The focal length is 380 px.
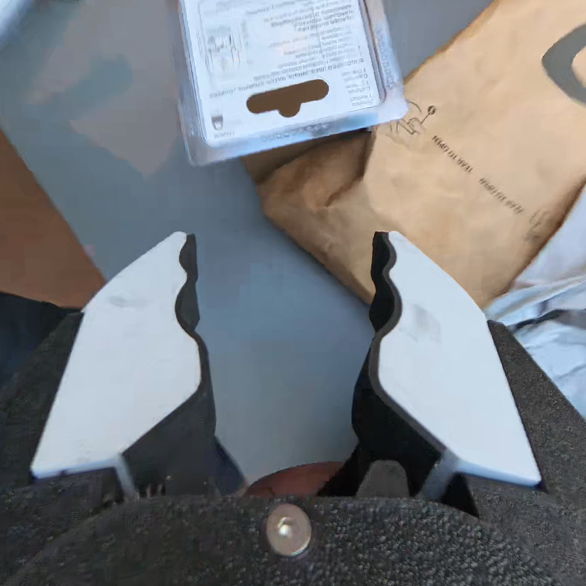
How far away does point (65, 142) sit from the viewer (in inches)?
13.03

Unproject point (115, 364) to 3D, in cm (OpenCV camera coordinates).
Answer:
(-3.6, 1.4, 7.8)

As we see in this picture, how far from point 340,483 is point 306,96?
19.7 cm

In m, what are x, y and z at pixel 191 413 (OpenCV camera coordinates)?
(-0.018, 0.021, 0.071)

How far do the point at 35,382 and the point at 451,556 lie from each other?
2.92 inches

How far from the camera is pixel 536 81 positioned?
193 mm

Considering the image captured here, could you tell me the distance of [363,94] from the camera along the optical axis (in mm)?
152

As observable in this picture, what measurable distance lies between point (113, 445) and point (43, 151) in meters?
0.37

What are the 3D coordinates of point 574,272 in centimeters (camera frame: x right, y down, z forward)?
(12.8, -1.0, 17.6)

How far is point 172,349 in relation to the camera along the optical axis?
82mm

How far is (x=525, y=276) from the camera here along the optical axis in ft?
0.63

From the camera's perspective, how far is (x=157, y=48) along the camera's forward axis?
32.8 cm

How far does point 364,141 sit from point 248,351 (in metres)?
0.17

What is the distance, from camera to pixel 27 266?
46.02 inches

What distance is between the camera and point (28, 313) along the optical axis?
0.33 metres

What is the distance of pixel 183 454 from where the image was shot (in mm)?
73
